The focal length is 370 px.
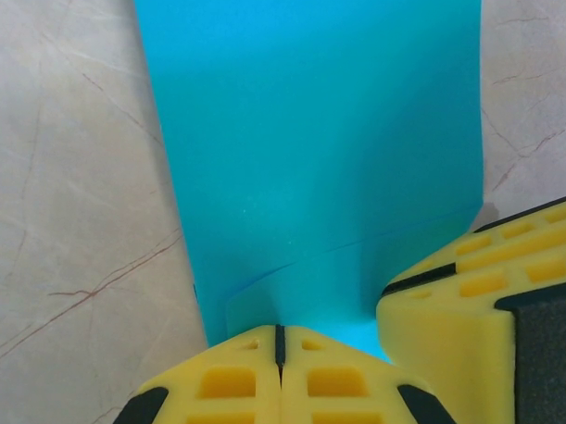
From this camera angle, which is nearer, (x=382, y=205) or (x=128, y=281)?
(x=128, y=281)

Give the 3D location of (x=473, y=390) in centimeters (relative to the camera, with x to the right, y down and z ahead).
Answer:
(3.7, 3.4, 7.0)

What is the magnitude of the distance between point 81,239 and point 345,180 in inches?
2.52

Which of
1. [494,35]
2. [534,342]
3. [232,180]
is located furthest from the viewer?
[494,35]

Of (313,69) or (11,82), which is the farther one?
(313,69)

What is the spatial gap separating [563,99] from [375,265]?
94mm

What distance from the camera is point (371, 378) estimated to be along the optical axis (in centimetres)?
6.6

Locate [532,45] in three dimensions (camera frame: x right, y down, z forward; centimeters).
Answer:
(8.1, -5.4, 11.8)

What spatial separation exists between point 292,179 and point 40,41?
5.8cm

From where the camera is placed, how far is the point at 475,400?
70 millimetres

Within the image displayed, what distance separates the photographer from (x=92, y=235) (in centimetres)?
7.4

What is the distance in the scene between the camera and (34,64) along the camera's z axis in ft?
0.218

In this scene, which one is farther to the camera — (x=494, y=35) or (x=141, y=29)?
(x=494, y=35)

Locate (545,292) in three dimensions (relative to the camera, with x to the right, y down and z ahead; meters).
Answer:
(0.045, 0.014, 0.063)

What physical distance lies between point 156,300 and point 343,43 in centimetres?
7.6

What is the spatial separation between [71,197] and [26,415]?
0.046 meters

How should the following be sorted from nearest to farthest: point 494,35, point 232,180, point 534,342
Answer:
point 534,342 → point 232,180 → point 494,35

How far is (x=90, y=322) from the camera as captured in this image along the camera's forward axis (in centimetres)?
7.7

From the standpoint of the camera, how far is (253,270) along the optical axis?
0.090m

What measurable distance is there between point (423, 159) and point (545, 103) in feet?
0.187

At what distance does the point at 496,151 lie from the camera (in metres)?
0.118

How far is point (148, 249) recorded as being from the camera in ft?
0.260

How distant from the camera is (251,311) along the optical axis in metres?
0.091
